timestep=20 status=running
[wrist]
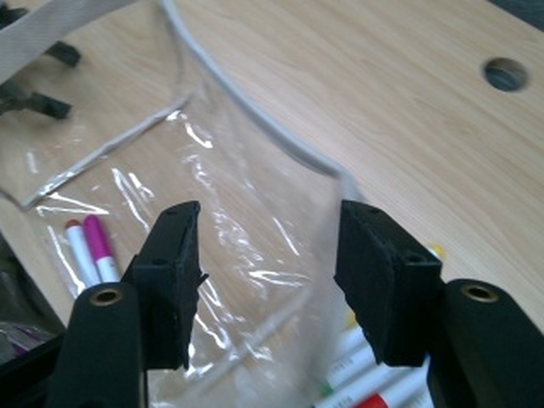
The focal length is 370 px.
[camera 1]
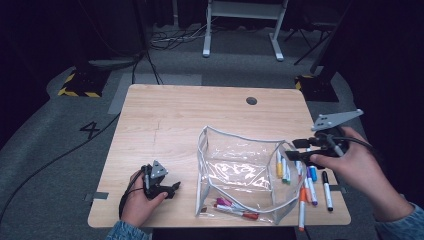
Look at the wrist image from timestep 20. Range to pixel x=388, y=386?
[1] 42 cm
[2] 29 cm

[2] 29 cm

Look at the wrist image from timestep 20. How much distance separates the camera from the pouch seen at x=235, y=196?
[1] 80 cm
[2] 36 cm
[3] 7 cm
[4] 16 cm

[2] 36 cm

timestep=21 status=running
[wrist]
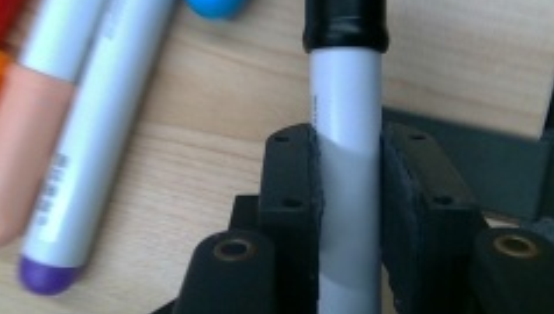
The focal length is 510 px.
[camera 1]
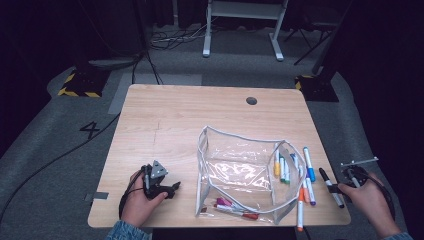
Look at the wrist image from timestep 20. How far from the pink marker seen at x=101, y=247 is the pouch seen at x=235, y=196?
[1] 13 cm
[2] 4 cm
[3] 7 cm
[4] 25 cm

[1] 13 cm

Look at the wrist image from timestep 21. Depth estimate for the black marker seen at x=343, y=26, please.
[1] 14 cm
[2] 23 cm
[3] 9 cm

[3] 9 cm

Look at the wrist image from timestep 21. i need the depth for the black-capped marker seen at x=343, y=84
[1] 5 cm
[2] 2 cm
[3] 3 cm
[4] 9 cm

[4] 9 cm

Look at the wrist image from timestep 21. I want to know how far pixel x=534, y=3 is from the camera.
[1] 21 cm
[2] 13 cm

[2] 13 cm

